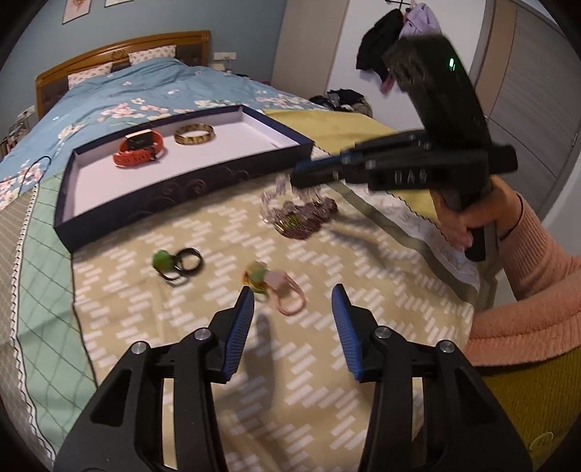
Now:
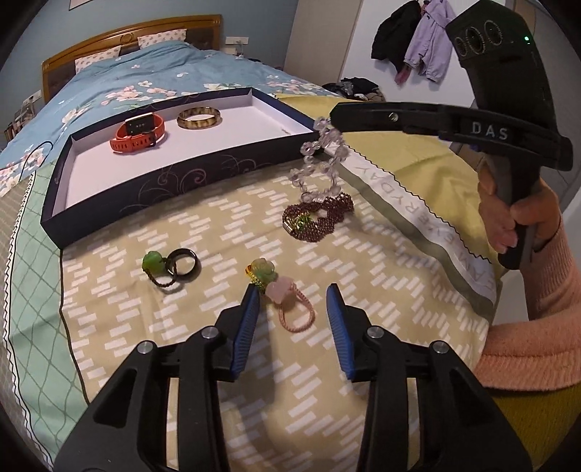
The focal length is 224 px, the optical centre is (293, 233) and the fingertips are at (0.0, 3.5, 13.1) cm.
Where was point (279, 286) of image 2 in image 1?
[274, 276]
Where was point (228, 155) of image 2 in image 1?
[224, 167]
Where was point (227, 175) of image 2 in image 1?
[223, 185]
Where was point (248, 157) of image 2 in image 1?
[241, 169]
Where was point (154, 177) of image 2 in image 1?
[158, 187]
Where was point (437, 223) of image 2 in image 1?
[418, 221]
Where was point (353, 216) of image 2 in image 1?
[338, 217]
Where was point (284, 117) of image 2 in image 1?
[273, 132]
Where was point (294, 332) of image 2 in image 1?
[288, 315]
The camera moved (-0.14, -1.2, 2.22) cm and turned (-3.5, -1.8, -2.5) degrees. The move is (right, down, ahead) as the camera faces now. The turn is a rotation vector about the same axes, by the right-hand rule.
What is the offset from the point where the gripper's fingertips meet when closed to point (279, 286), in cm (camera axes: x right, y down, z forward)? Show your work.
In image 1: (274, 276)
Lens distortion: small
Without the rotation = (274, 276) rotated by (3.5, 1.8, 2.5) degrees = (280, 261)
Parallax in y = 261 − 286 = -25 px
Pixels from centre = 261 − 233 = 28 px
Depth = (focal length × move down − pixels from centre × move ahead) ÷ parallax = (224 × (-1.2) − 28 × 2.22) ÷ (-25) = (-268.8 − 62.16) ÷ (-25) = -330.96 ÷ (-25) = 13.2 cm
Right of the camera = (x − centre x) × depth ÷ focal length = (279 − 293) × 13.2 ÷ 224 = -0.8 cm
Down from the camera = (y − centre y) × depth ÷ focal length = (286 − 233) × 13.2 ÷ 224 = 3.1 cm
Offset = (right, down, depth) − fingertips = (-0.8, 3.1, 13.2) − (0.0, 3.5, 13.1) = (-0.8, -0.4, 0.1) cm
Would the fingertips close on that exact spot? yes
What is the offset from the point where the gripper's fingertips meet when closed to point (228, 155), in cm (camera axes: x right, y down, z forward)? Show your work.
In image 1: (224, 167)
Lens distortion: small
Without the rotation = (224, 167) rotated by (3.5, 1.8, 2.5) degrees = (234, 150)
Parallax in x = 234 − 228 = 6 px, too small to triangulate
Depth ≈ 17.4 cm
Right of the camera ≈ -5.4 cm
Down from the camera ≈ -6.6 cm
Offset = (right, down, depth) − fingertips = (-5.4, -6.6, 17.4) − (0.0, 3.5, 13.1) = (-5.4, -10.1, 4.3) cm
Would the fingertips close on that exact spot? no
